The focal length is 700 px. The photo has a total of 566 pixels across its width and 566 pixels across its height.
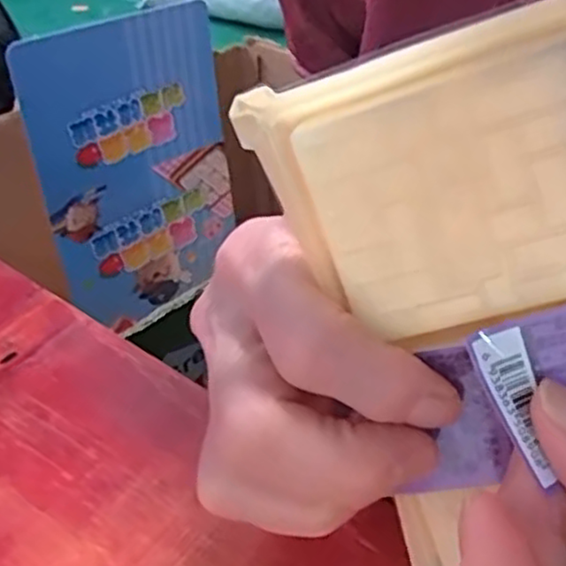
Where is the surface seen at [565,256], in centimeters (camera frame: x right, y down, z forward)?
(5.8, -0.6, 14.1)

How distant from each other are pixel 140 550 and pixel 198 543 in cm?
1.8

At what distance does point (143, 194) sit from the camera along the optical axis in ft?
1.696

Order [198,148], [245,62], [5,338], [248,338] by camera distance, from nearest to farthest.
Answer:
1. [248,338]
2. [5,338]
3. [198,148]
4. [245,62]

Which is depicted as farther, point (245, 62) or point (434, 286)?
point (245, 62)

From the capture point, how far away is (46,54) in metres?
0.424

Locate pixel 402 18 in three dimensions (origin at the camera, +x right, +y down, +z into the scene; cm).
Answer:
(4.4, -9.8, 25.9)

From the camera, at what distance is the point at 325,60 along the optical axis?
33.0cm

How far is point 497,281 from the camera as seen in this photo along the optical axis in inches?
5.77

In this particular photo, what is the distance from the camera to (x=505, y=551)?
11.9 cm

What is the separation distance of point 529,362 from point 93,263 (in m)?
0.414

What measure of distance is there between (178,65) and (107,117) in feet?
0.200

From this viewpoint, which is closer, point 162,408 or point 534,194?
point 534,194

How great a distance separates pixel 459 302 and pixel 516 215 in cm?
2.3

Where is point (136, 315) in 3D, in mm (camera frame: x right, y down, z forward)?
(-113, 25, 563)

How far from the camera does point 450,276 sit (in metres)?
0.149

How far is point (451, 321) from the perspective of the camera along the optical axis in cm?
15.4

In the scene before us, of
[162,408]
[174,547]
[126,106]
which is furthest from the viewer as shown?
[126,106]

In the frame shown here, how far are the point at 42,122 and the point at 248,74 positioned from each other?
17.80 inches

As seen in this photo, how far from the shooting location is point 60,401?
27.0 cm

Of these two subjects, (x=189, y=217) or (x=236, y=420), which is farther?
(x=189, y=217)

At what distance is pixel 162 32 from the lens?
1.528ft

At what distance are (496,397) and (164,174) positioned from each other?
0.411m
